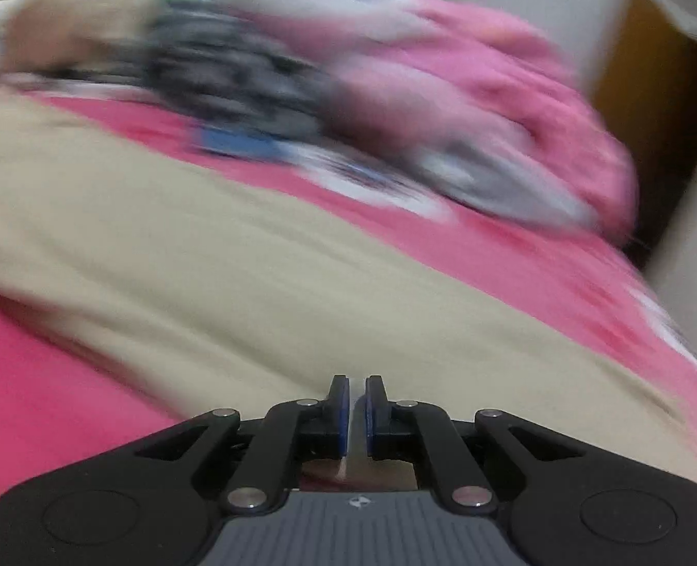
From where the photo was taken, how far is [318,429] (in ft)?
0.29

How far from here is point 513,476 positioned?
0.06 meters

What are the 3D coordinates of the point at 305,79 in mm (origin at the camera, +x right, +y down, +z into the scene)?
(-73, -341, 577)

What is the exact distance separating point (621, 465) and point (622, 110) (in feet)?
8.35

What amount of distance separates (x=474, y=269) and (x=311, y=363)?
251 mm

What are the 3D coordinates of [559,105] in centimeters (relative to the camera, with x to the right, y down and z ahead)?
(51.7, -44.5, 77.8)

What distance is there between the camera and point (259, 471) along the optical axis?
0.06 meters

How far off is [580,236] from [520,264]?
381mm

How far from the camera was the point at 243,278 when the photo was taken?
0.20m

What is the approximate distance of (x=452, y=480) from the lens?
6.0 cm

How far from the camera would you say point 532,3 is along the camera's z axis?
5.911 ft

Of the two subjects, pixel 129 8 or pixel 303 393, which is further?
pixel 129 8

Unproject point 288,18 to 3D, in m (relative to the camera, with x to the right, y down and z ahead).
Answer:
(-0.114, -0.489, 0.583)

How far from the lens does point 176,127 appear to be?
0.49 meters

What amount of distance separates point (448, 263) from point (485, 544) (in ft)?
1.09

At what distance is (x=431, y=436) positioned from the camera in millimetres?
77

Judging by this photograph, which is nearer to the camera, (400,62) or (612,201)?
(400,62)

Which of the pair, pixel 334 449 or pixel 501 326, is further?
pixel 501 326

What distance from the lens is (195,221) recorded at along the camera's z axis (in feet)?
0.77

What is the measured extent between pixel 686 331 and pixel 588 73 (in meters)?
1.72

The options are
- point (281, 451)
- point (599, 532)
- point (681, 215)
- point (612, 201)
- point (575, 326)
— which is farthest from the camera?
point (681, 215)

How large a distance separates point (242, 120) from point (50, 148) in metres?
0.31

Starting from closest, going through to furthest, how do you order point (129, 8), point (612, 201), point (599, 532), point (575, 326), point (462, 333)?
point (599, 532) → point (462, 333) → point (575, 326) → point (129, 8) → point (612, 201)
